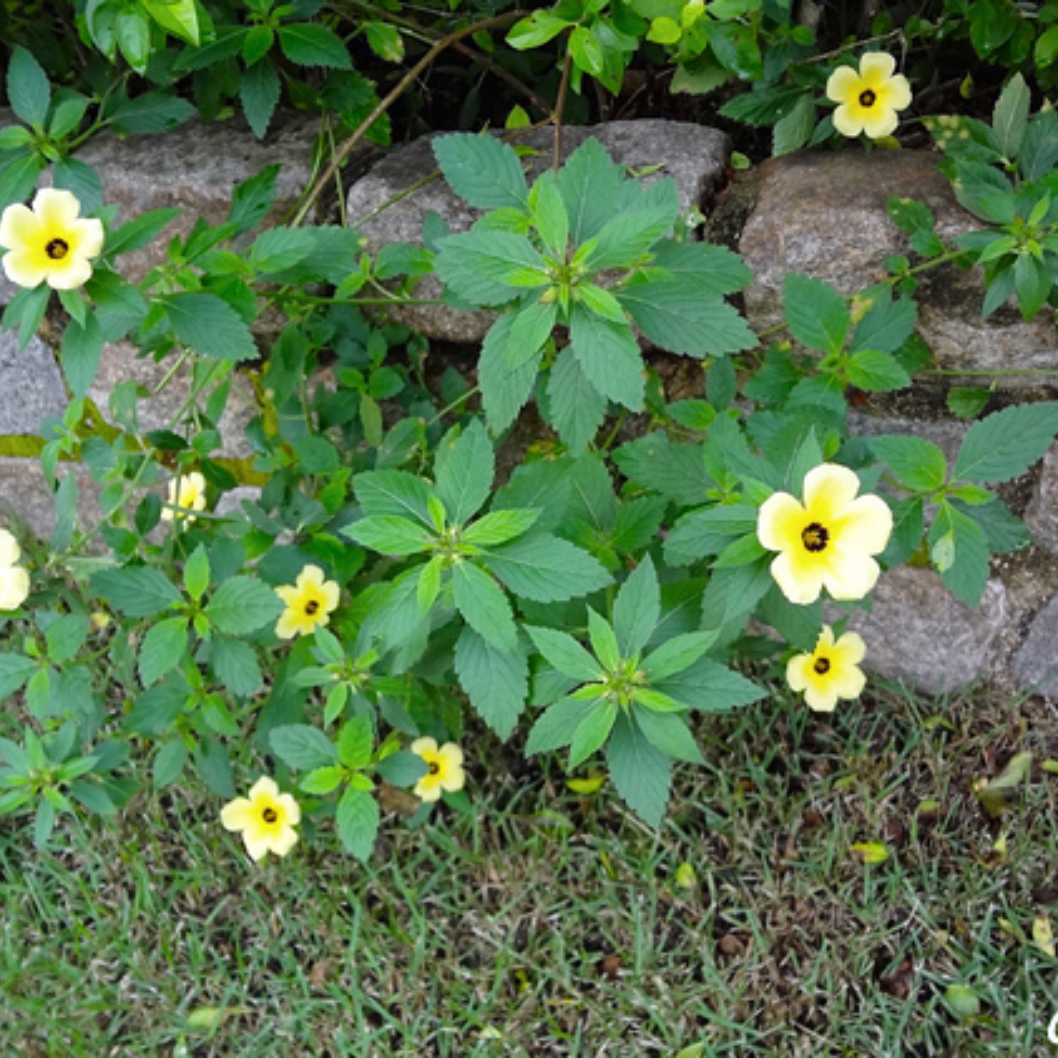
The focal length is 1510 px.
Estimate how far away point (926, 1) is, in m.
0.688
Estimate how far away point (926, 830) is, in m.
0.730
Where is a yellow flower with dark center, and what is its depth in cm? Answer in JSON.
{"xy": [825, 536], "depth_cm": 50.3}
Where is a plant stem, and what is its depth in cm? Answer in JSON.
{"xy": [385, 104], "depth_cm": 68.5}
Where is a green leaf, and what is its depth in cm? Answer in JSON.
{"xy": [684, 320], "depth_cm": 54.3}
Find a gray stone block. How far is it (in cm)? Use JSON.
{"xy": [855, 252], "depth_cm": 64.8}
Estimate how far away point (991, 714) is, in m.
0.763
